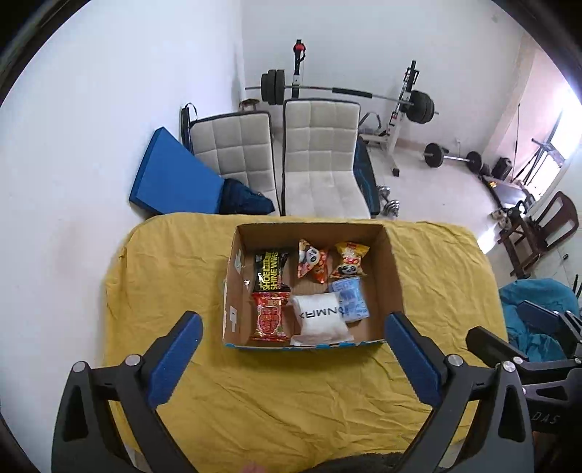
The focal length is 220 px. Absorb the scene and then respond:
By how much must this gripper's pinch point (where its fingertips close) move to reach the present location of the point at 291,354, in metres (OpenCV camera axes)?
(0.000, 0.185, 0.288)

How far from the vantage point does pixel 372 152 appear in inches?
79.16

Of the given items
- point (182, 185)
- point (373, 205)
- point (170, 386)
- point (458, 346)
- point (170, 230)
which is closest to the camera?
point (170, 386)

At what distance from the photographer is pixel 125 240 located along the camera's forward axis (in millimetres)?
521

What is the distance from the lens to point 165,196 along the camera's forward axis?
0.63 meters

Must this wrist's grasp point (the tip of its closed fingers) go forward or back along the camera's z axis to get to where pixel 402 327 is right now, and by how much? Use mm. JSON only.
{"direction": "back", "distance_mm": 40}

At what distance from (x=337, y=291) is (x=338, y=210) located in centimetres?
63.2

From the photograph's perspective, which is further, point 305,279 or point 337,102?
point 337,102

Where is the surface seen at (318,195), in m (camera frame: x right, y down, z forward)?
(0.134, -0.254, 1.081)

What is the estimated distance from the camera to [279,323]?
1.384ft

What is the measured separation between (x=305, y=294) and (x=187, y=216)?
0.40 meters

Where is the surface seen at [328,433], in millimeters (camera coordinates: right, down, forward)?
(73, 375, 324)

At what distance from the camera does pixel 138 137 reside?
513 millimetres

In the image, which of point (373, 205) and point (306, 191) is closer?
point (306, 191)

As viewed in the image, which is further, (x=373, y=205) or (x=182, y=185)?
(x=373, y=205)

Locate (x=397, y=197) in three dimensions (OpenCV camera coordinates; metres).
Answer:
(0.875, -0.409, 1.671)

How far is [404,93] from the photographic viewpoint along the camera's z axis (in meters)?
1.40

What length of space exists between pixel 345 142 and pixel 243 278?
35.93 inches

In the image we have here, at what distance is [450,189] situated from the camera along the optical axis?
1802mm

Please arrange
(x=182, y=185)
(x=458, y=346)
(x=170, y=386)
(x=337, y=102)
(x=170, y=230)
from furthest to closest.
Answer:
(x=337, y=102) > (x=182, y=185) > (x=170, y=230) > (x=458, y=346) > (x=170, y=386)

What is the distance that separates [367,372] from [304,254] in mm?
294

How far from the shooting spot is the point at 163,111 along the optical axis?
0.61 metres

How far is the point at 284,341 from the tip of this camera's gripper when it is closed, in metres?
0.34

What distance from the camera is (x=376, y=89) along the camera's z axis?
5.182 feet

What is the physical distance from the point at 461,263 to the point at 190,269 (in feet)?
2.51

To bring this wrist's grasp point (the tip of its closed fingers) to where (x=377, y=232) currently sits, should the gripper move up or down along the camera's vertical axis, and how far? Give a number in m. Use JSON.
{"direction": "up", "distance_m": 0.067}

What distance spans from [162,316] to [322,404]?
0.40m
